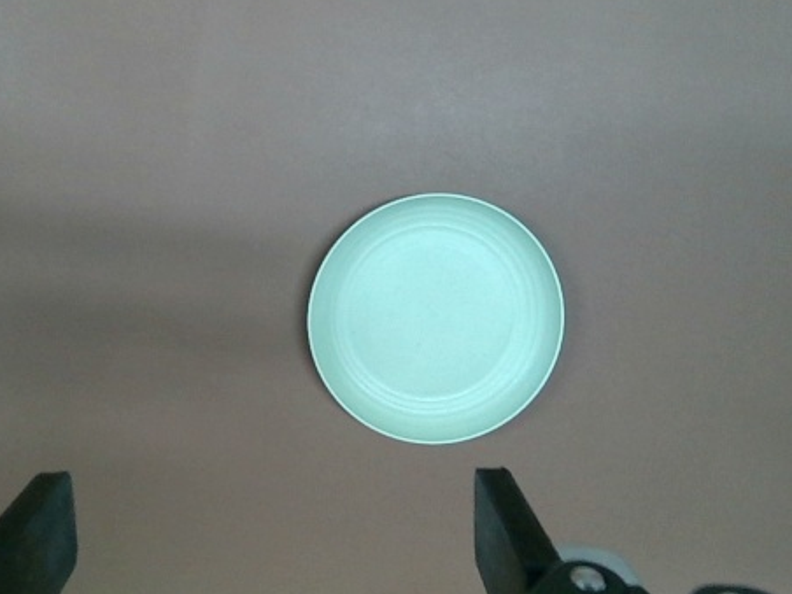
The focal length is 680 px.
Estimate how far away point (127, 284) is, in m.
0.617
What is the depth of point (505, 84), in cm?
59.2
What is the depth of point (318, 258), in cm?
61.2
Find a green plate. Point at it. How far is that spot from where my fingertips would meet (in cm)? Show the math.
Where the fingertips would meet: pixel (275, 482), depth ≈ 16.4 cm
Green plate: pixel (438, 302), depth ≈ 60.8 cm
Forward = object depth - fingertip depth = 60.8 - 16.4 = 44.4 cm
Right of the fingertips ≈ 11.8 cm
Down from the fingertips ≈ 0.0 cm
Straight-line distance = √(forward² + right² + down²) = √(44.4² + 11.8² + 0.0²) = 45.9 cm
